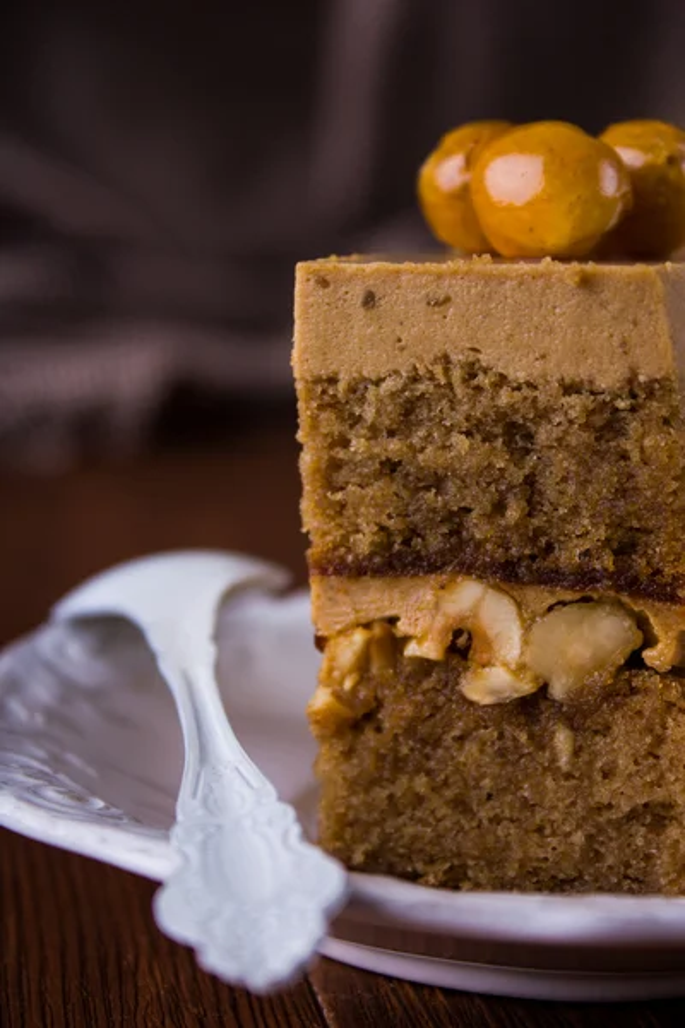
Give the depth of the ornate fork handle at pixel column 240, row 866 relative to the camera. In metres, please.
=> ~0.20m.
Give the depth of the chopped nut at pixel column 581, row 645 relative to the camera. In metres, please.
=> ~0.23m.
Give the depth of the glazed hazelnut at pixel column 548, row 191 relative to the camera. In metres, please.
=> ~0.23m.
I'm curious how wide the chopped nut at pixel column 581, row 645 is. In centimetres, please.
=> ~1cm.
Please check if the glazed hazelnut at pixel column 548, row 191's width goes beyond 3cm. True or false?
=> False.
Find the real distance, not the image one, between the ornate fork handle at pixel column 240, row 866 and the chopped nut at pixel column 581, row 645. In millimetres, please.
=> ~47mm.
